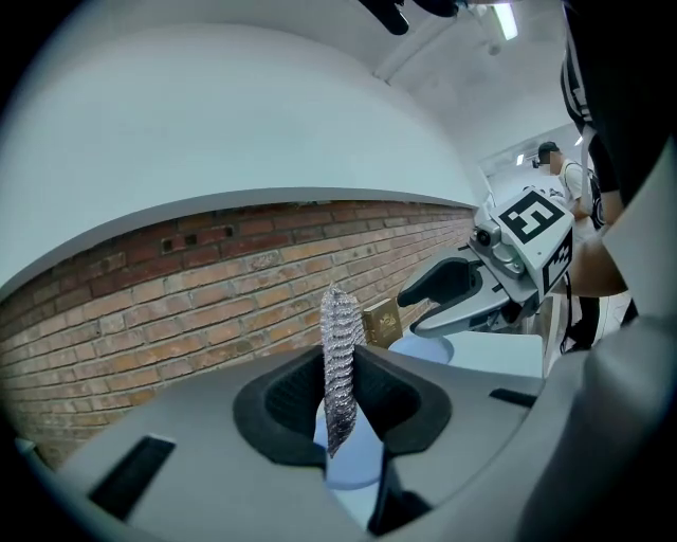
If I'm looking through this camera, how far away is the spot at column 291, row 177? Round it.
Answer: 40 cm
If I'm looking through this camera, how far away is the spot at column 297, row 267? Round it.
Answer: 53 cm
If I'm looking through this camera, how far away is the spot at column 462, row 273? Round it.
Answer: 17 cm
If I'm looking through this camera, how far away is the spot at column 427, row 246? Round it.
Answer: 99 cm
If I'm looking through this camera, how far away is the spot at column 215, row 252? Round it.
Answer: 40 cm
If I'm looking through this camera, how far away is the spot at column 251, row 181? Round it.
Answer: 34 cm
